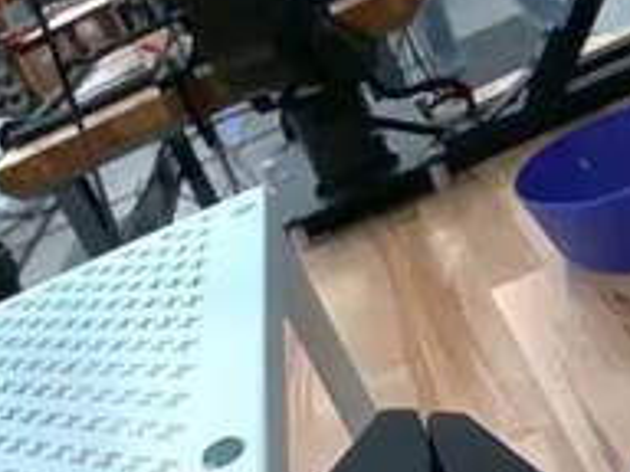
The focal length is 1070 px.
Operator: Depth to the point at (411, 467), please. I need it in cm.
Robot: Roughly 9 centimetres
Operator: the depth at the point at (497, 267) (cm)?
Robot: Roughly 59 centimetres
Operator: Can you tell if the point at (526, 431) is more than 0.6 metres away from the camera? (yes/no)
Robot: No
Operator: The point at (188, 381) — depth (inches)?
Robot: Roughly 10 inches
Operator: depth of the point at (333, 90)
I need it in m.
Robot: Roughly 0.74 metres
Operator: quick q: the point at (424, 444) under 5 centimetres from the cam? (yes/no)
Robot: No
